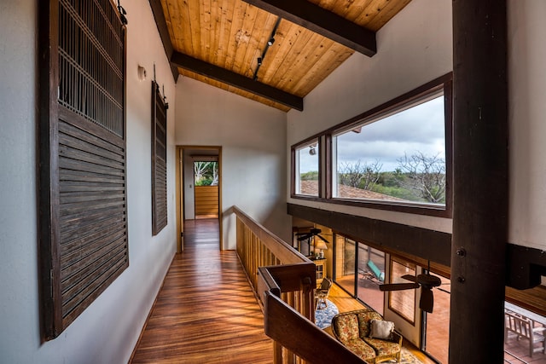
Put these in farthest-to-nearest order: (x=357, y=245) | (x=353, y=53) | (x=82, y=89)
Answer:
(x=357, y=245)
(x=353, y=53)
(x=82, y=89)

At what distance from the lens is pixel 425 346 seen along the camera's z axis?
5.27m

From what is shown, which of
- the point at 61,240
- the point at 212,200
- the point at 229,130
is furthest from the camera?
the point at 212,200

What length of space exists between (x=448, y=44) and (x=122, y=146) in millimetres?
2824

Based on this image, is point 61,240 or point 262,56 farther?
point 262,56

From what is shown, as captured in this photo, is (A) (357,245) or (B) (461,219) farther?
(A) (357,245)

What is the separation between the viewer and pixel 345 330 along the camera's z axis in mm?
5277

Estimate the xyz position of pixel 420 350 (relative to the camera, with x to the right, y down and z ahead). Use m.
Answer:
(3.04, 3.49, 5.28)

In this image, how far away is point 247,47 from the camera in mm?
4066

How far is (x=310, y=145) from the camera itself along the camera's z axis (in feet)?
17.7

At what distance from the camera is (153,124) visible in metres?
3.09

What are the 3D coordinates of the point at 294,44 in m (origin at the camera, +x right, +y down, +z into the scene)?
(0.32, -2.02, 3.76)

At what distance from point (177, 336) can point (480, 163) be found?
2.75 meters

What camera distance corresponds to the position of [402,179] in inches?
123

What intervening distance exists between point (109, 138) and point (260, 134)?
469cm

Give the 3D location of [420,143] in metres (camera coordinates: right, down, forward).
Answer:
(1.66, -0.43, 2.89)

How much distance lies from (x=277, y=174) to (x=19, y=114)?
18.2 feet

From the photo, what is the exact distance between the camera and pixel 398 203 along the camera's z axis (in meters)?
2.96

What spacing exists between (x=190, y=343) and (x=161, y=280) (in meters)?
1.47

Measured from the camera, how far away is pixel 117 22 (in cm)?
187

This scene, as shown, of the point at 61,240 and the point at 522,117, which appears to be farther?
the point at 522,117

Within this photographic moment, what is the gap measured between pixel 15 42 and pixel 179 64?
14.3 feet

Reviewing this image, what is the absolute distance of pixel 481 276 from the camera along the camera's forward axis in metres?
1.46
